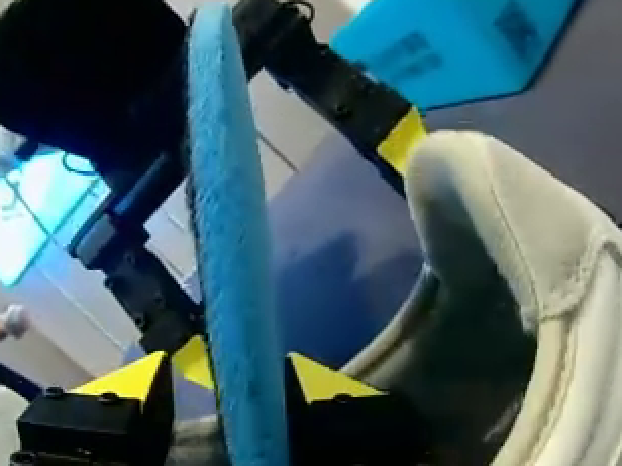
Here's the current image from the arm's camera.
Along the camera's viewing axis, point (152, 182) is 0.158m out.
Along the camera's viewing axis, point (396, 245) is 0.337m out.
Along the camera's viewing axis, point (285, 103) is 1.792m out.
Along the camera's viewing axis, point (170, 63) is 0.142m out.
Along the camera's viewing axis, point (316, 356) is 0.310m out.
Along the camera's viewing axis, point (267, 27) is 0.138m out.
